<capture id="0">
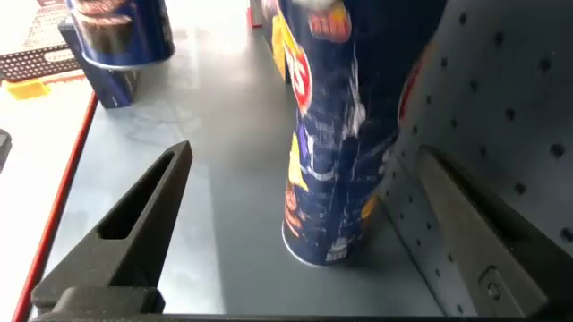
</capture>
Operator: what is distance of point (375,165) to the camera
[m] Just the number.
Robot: 0.145
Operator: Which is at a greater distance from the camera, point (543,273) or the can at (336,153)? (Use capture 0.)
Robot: can at (336,153)
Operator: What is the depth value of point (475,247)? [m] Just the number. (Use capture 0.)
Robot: 0.083
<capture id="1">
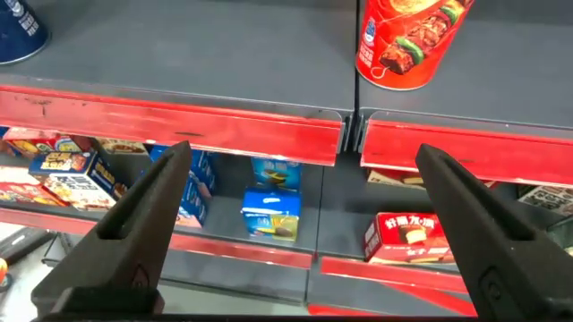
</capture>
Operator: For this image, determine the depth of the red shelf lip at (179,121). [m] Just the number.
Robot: 0.244
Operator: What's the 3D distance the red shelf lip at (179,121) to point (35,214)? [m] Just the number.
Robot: 0.614
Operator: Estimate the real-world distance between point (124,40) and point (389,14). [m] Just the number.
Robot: 0.238
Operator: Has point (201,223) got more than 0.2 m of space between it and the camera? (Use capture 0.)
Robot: yes
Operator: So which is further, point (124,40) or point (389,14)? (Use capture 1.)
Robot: point (124,40)
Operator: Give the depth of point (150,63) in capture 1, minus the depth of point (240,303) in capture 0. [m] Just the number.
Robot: 0.035
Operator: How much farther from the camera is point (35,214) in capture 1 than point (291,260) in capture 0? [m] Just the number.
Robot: 0.383
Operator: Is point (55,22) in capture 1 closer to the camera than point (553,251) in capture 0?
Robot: no
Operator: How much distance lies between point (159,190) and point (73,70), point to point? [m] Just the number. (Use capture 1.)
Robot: 0.242
